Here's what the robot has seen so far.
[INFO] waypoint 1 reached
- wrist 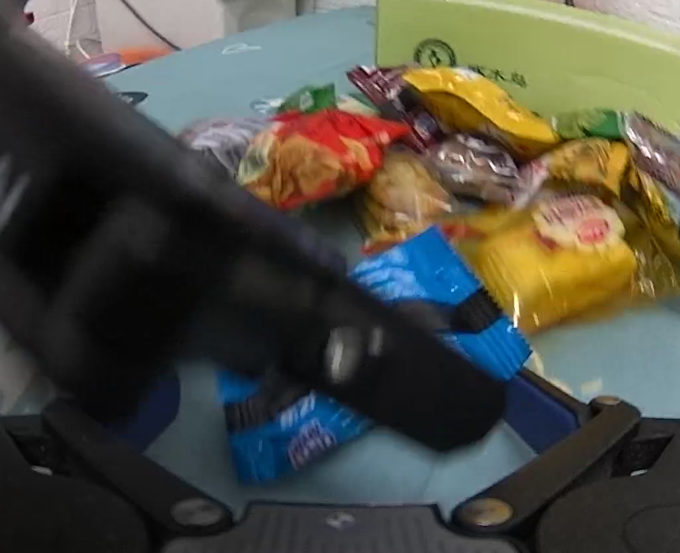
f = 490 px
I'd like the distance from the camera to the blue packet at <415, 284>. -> roughly 6.1 in
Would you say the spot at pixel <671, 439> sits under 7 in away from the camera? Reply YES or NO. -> YES
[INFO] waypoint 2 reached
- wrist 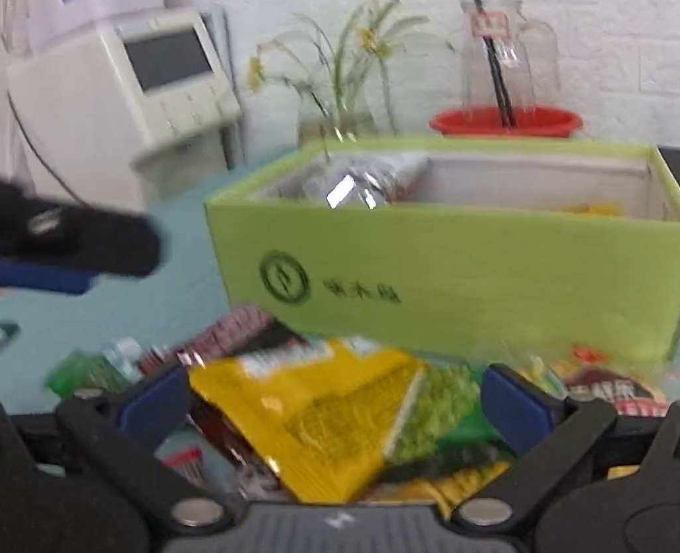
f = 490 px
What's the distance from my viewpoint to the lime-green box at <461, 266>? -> roughly 9.5 in
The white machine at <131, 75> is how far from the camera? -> roughly 25.7 in
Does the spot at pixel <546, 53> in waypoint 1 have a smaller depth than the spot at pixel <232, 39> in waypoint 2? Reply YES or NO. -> YES
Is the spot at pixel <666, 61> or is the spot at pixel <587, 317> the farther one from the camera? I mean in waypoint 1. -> the spot at pixel <666, 61>
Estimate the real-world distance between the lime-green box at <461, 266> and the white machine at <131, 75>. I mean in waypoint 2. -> roughly 24.9 in
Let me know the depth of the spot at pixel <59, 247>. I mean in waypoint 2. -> roughly 4.6 in
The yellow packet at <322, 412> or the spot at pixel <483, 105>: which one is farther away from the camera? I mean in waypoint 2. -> the spot at pixel <483, 105>
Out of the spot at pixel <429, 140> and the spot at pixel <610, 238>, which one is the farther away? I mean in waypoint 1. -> the spot at pixel <429, 140>
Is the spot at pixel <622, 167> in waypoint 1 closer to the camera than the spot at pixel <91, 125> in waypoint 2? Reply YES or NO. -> YES
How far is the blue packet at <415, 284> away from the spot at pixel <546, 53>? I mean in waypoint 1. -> roughly 10.0 in
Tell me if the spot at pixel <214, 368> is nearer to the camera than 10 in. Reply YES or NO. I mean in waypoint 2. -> YES
